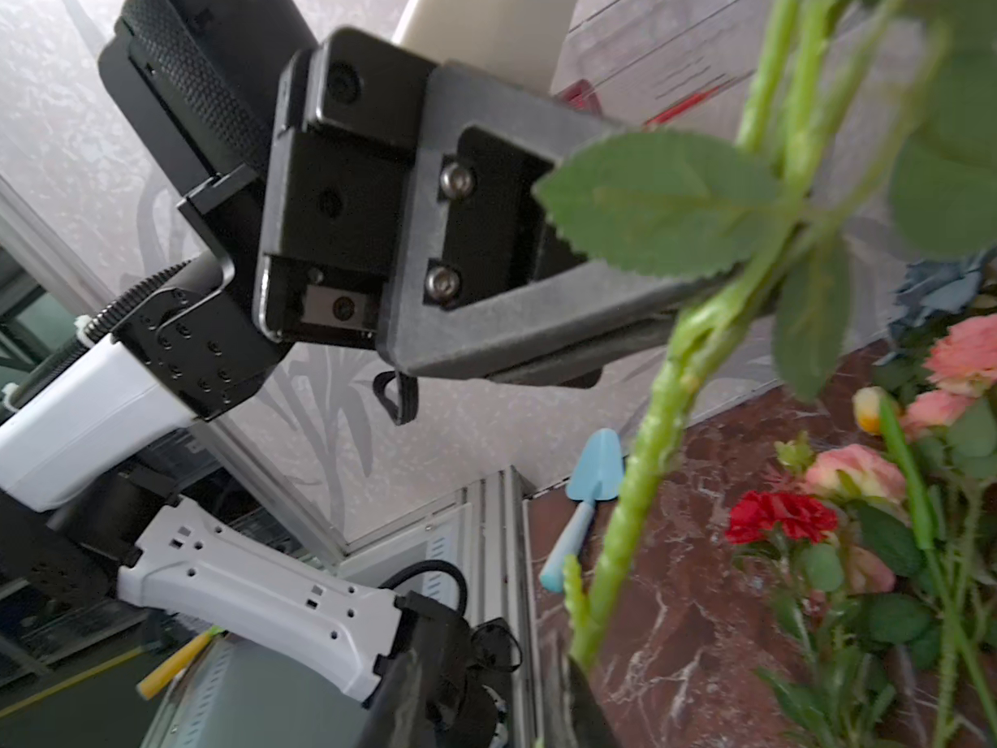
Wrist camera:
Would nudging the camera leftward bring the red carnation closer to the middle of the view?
no
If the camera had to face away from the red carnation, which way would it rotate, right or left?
left
